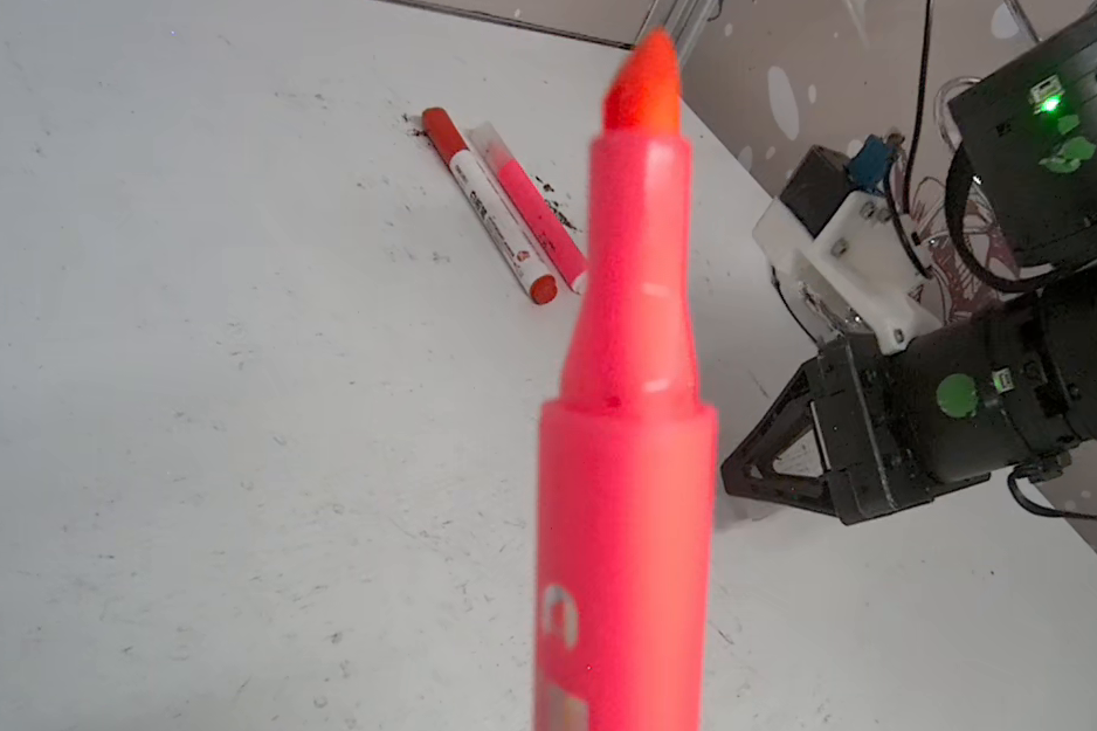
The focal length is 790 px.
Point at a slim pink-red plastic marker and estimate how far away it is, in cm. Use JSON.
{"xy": [629, 428], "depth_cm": 5.9}
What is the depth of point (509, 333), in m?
0.40
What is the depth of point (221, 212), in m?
0.35
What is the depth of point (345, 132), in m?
0.44
